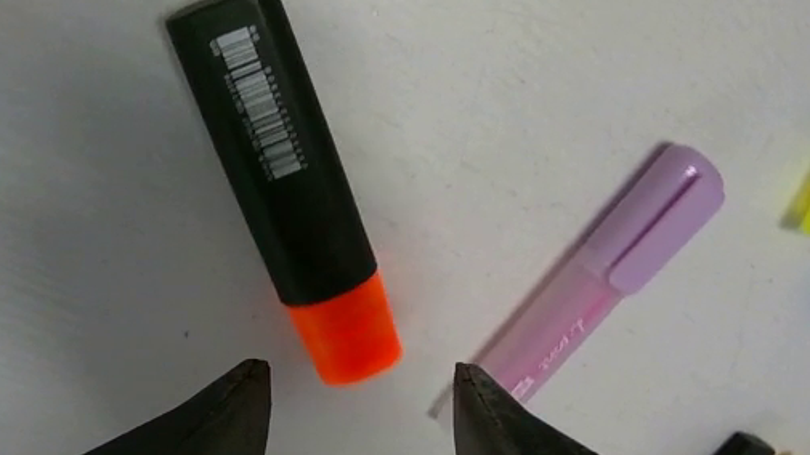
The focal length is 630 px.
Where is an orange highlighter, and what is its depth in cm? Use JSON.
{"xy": [234, 40], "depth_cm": 12.6}
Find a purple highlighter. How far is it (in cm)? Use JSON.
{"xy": [679, 193], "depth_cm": 18.3}
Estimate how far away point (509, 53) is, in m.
0.158
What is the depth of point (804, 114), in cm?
19.8
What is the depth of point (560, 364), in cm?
20.9
